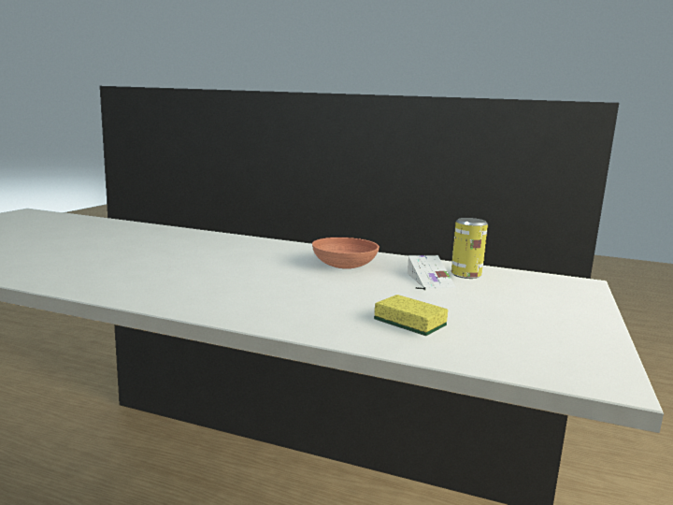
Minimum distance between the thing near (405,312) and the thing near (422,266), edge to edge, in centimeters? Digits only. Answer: 14.7
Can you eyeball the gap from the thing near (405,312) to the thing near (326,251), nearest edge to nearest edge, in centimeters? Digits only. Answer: 22.1
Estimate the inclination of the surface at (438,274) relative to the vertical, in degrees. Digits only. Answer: 69
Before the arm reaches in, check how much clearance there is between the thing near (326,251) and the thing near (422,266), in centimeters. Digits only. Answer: 7.0
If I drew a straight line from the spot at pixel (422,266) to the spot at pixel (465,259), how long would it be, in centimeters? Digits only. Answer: 9.4
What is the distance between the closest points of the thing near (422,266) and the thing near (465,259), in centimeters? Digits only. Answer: 2.8
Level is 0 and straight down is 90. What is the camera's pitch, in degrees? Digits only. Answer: 14
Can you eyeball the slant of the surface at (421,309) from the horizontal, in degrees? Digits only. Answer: 0
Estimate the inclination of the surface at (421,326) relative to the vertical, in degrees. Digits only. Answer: 2
